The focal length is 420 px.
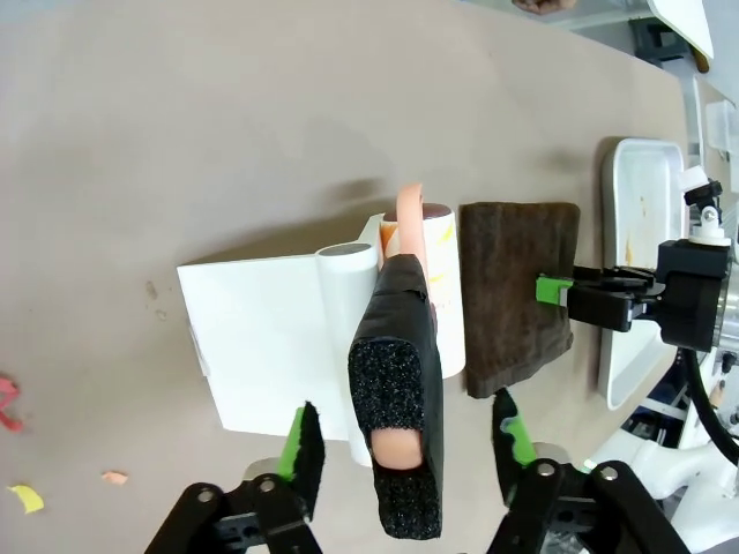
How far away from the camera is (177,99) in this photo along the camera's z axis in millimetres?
193

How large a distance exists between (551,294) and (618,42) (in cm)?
296.6

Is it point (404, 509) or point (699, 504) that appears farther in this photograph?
point (699, 504)

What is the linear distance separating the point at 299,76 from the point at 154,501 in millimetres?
281

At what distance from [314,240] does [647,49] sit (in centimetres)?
354.7

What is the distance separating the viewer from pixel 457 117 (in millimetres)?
298

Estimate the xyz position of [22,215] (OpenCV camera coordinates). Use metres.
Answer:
(-0.176, -0.034, 0.158)

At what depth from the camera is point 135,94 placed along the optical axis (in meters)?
0.18

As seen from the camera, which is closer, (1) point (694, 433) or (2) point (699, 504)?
(2) point (699, 504)

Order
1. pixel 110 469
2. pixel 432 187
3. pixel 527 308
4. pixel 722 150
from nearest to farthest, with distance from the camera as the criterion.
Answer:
pixel 110 469 < pixel 432 187 < pixel 527 308 < pixel 722 150

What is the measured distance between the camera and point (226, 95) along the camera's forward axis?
20.7cm

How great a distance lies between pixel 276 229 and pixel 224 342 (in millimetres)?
71

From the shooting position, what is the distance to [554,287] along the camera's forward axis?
0.34 m

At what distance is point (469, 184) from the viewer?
315mm

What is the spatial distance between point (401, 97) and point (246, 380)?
207 mm

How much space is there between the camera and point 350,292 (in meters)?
0.17

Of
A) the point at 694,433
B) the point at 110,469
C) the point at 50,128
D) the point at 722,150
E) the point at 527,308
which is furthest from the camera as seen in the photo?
the point at 694,433

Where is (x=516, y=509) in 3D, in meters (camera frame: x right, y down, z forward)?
(0.032, 0.049, 0.078)

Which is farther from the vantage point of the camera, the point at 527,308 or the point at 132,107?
the point at 527,308

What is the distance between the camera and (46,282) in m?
0.17

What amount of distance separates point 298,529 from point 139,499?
0.21 metres

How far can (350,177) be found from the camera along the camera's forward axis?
25.9cm

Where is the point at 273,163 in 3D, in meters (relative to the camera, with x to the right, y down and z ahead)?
(-0.055, -0.069, 0.230)
